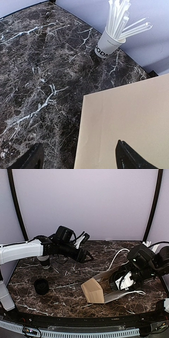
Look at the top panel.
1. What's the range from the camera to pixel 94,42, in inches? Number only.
19.7
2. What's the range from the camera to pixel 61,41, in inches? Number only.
16.8
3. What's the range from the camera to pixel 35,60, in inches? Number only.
13.5
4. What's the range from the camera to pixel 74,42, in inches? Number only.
17.7
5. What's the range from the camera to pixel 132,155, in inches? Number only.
2.7
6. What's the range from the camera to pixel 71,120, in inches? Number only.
12.1
